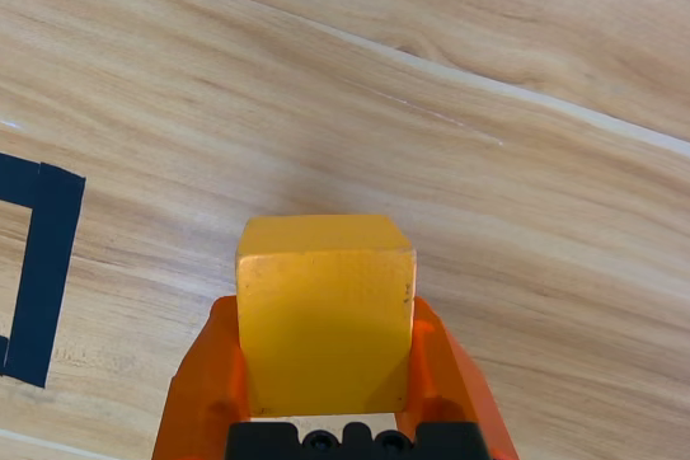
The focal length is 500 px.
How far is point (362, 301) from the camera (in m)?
0.11
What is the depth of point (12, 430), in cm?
24.1
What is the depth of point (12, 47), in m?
0.20
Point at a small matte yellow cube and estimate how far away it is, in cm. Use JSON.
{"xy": [327, 282], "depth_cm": 10.7}
